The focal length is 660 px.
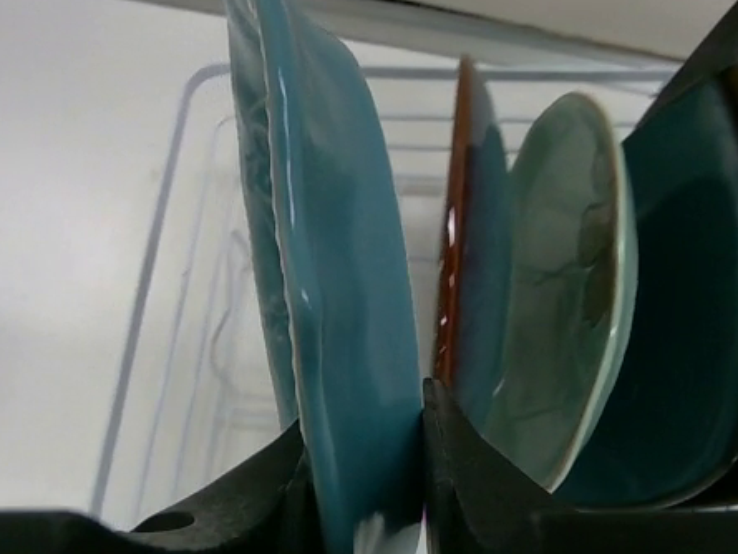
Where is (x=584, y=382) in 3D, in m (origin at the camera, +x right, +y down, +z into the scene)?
(0.082, 0.040, 0.243)

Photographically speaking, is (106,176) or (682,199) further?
(106,176)

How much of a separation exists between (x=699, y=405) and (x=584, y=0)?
0.361 meters

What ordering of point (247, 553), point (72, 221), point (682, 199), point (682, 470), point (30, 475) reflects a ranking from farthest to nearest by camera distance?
point (72, 221) > point (30, 475) > point (682, 199) > point (682, 470) > point (247, 553)

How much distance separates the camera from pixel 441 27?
1.744ft

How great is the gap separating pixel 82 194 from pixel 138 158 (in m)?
0.050

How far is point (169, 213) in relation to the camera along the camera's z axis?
0.495m

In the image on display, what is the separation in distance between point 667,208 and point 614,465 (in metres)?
0.112

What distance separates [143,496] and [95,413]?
0.067 m

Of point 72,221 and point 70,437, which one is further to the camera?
point 72,221

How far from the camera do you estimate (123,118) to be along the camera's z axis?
533 millimetres

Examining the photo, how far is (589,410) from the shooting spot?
23.7 centimetres

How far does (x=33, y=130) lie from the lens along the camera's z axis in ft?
1.775

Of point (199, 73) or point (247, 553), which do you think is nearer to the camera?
point (247, 553)

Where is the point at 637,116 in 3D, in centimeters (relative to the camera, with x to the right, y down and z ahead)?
(19.7, -11.7, 47.3)

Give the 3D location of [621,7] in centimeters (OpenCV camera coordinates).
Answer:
(18.5, -19.7, 47.7)

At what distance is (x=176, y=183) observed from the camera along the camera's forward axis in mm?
504

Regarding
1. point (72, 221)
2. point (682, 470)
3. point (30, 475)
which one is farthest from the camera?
point (72, 221)

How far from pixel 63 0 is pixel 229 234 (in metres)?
0.286

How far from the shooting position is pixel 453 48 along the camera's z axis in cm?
52.1

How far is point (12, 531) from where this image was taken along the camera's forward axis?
0.035 metres

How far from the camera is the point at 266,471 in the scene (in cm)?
9.2

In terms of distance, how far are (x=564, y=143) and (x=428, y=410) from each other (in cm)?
21.8
